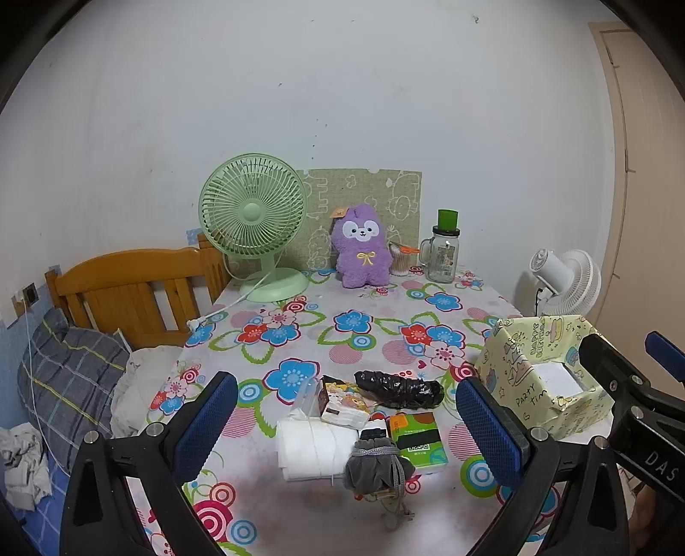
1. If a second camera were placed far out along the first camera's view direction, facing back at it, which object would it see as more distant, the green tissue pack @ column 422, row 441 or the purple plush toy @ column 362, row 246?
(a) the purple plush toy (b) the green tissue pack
b
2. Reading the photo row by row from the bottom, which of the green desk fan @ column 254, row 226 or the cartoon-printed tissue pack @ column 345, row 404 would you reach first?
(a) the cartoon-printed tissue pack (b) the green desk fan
a
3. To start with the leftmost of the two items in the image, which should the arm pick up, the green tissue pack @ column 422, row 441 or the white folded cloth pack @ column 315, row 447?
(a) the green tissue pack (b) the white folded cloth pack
b
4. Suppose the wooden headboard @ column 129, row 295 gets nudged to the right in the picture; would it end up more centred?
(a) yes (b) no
a
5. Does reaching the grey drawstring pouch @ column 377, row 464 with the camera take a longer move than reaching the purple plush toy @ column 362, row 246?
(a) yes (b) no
b
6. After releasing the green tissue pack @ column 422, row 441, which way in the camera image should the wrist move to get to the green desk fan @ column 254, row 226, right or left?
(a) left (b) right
a
